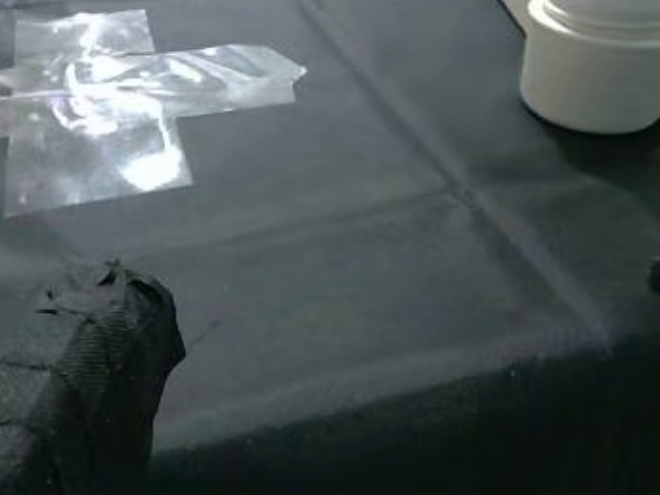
Guess how far the plastic wrapper @ (115, 102) is from the lens. Give it in millimeters. Number only.
Answer:
288
How much further from the camera does pixel (215, 169) appear to be than pixel (626, 383)? Give it in millimeters. Number only.
Answer:
65
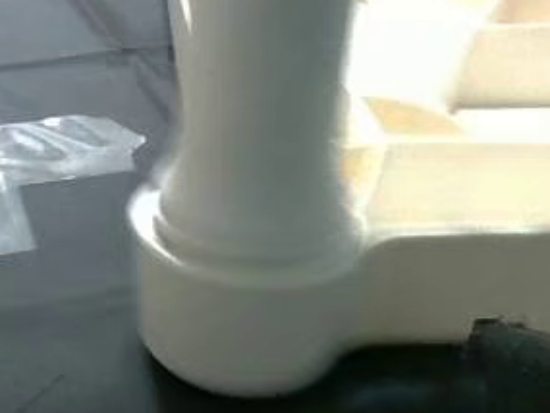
Guess how far pixel (74, 261) is from the lens. Give it in millimeters. Number only.
Answer:
243
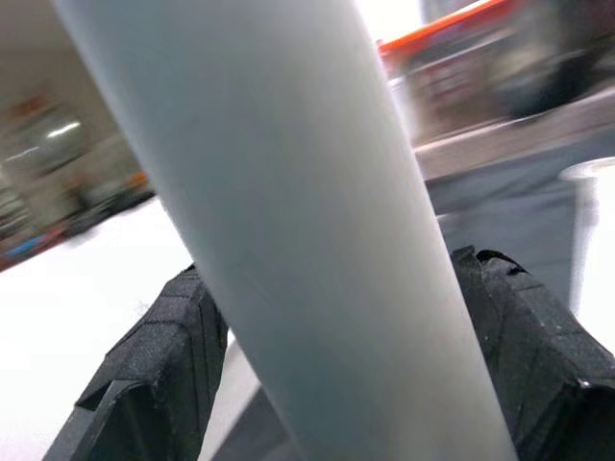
Guess how far pixel (347, 294) is from the lens. Give it in millimeters. Number only.
Answer:
57
